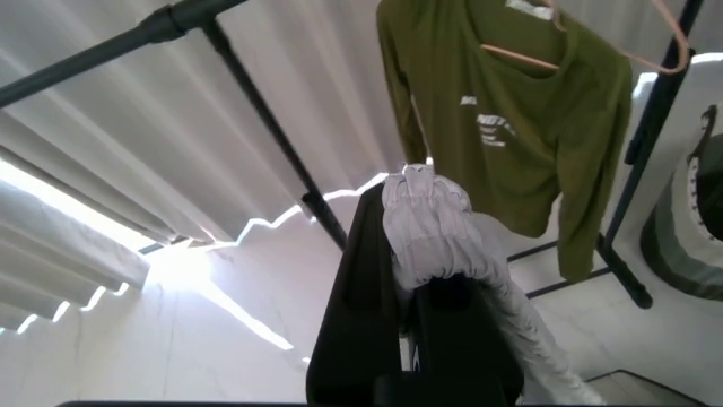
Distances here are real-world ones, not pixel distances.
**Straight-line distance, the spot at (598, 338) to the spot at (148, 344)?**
167.5 centimeters.

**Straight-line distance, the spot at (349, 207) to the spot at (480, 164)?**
91.8 centimeters.

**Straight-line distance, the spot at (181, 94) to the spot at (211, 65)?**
15.0 centimeters.

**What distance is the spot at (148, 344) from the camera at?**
154.4 centimeters.

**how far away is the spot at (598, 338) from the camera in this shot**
106.2 centimeters.

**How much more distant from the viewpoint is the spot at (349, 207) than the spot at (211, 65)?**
50.3 centimeters.

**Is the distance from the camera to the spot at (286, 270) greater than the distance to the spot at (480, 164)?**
Yes.

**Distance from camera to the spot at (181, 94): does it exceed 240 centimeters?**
No.

